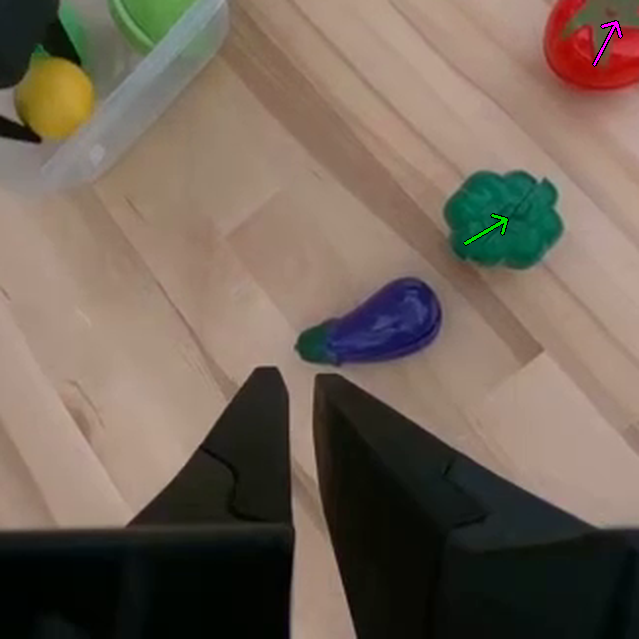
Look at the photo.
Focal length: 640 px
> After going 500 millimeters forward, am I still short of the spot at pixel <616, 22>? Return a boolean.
False
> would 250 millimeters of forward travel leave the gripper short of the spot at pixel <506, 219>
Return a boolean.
False
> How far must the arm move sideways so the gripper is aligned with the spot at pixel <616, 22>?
Right: 159 millimeters
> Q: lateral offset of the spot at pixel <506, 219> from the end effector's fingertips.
Right: 109 millimeters
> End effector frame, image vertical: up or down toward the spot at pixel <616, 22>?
Up
